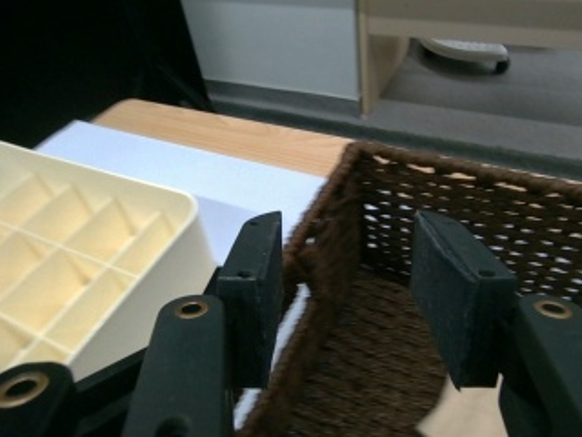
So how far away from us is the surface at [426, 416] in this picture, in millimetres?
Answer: 239
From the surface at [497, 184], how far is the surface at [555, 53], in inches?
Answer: 75
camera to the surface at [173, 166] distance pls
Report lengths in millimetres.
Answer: 478
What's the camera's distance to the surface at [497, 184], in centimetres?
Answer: 22
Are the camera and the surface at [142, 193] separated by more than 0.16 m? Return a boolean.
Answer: True
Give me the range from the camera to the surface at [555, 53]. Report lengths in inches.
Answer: 65
